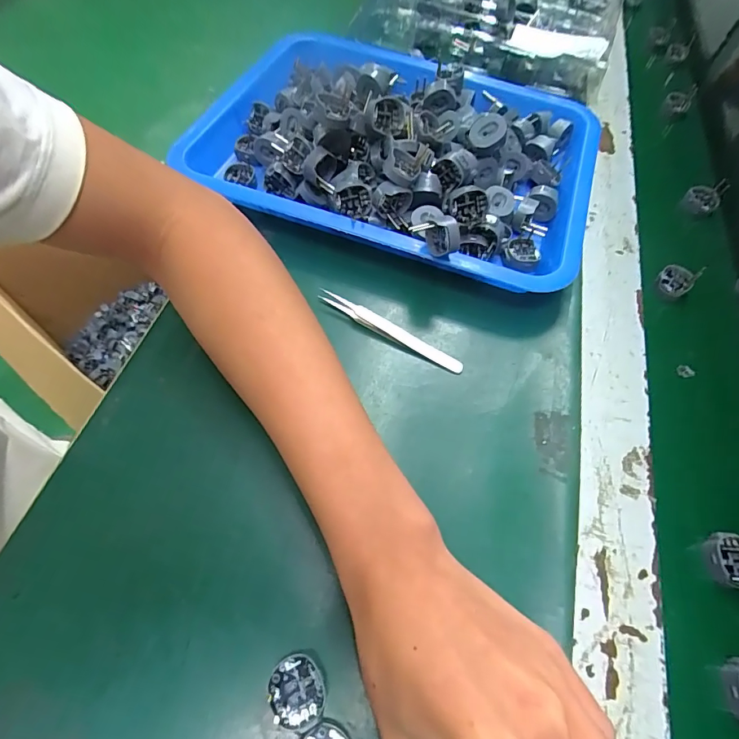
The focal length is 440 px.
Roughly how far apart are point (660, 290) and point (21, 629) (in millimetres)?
479

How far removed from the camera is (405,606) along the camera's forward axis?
0.616 ft

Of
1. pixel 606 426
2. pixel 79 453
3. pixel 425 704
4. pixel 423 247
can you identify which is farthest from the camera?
pixel 423 247

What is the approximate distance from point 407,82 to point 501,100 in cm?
9.9

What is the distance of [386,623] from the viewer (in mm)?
185

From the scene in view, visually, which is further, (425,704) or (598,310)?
(598,310)

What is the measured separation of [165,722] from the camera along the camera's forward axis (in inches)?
7.77

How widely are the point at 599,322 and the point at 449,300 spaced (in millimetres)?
114

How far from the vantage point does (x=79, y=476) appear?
0.250 meters

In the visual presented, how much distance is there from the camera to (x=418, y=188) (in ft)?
1.092

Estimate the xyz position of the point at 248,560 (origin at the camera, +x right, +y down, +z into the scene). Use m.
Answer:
(-0.064, 0.102, 0.233)

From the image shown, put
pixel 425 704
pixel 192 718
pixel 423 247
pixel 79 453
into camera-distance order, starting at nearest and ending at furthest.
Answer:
1. pixel 425 704
2. pixel 192 718
3. pixel 79 453
4. pixel 423 247

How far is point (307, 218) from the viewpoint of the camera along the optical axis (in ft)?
1.078

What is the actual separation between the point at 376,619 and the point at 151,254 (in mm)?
225

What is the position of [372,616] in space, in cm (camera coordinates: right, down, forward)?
(0.1, 10.8, 19.1)

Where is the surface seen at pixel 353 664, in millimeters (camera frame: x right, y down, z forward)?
(-8, 142, 210)

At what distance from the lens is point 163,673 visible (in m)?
0.207

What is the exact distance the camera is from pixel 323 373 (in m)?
0.241

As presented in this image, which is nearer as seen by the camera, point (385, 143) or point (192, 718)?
point (192, 718)

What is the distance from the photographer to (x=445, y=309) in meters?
0.332

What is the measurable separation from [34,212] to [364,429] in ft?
0.632

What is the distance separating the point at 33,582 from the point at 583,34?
725 millimetres
